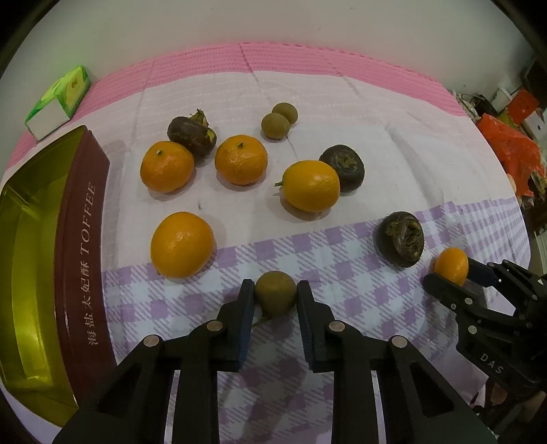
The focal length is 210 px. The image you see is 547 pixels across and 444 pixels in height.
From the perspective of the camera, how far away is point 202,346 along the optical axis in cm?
6.5

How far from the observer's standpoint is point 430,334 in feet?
0.422

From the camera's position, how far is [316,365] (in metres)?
0.064

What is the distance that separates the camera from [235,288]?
0.127m

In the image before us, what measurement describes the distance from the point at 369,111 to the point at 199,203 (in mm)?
238

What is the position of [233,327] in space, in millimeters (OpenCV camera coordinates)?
(-16, 38, 78)

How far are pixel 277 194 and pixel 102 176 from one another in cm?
15.7

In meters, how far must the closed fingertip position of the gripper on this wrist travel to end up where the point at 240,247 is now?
0.034

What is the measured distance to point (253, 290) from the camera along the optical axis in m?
0.112

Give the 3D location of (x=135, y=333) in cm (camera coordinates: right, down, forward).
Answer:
(-9.1, 6.6, 10.5)

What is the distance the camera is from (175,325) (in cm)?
11.3

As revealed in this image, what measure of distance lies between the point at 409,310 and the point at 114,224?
242 millimetres

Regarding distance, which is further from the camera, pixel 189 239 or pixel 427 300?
pixel 427 300

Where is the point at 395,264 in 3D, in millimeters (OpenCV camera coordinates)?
(93, 25, 143)

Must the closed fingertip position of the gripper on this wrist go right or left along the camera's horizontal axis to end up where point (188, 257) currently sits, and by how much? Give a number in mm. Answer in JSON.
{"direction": "left", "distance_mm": 46}

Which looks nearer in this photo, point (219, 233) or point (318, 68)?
point (219, 233)

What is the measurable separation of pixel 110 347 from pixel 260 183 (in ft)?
0.545

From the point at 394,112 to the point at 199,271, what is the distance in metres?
0.324

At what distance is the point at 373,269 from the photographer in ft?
0.472

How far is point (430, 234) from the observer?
0.165m

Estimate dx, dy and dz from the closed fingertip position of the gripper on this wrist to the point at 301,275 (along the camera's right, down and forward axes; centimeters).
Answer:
(1.8, -0.7, 0.5)

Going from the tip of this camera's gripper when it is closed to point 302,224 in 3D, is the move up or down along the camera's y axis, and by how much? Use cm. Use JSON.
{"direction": "up", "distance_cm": 4.0}

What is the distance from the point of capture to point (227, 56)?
0.812 feet

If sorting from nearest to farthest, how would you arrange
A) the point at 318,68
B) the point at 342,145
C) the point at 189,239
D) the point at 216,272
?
the point at 189,239
the point at 216,272
the point at 342,145
the point at 318,68

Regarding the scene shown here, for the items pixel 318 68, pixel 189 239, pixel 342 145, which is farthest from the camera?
pixel 318 68

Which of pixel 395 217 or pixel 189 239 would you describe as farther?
pixel 395 217

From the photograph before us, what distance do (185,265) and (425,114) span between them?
433 millimetres
